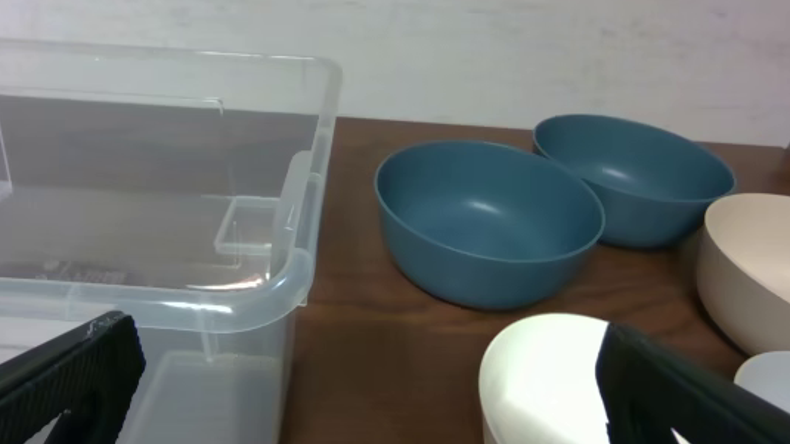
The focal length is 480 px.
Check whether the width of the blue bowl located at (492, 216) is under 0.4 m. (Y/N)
Y.

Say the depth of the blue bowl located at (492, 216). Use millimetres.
The distance from the camera to the blue bowl located at (492, 216) is 427 mm.

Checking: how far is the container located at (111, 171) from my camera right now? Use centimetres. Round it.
From the lens, the container located at (111, 171) is about 42 cm away.

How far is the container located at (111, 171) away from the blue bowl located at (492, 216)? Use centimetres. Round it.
Taking depth into account, the container located at (111, 171) and the blue bowl located at (492, 216) are 34 cm apart.

